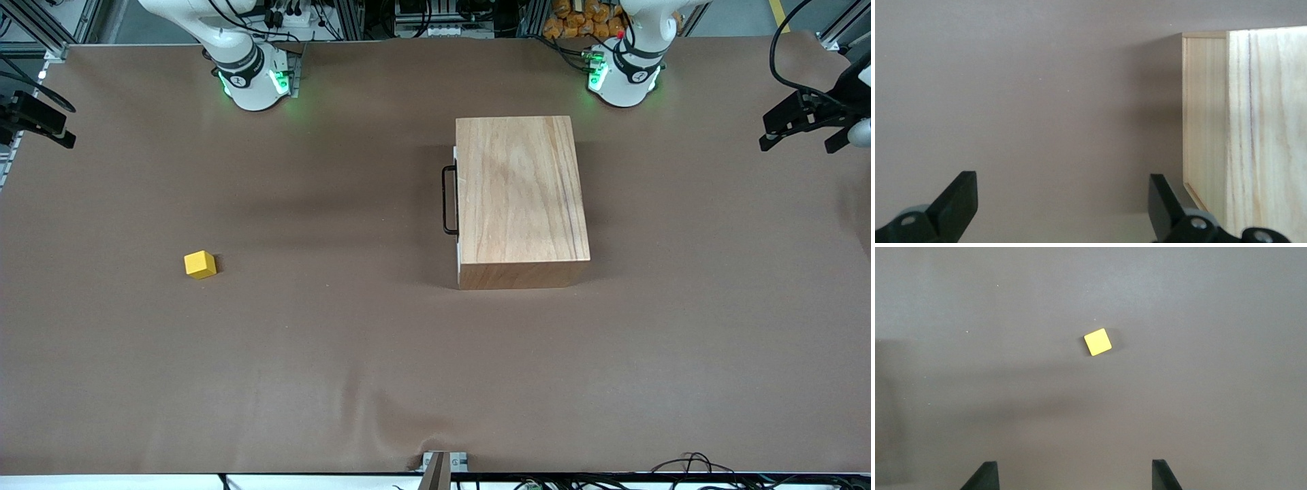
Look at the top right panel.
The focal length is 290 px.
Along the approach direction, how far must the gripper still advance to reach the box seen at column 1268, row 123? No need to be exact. 26 centimeters
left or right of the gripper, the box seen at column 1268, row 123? right
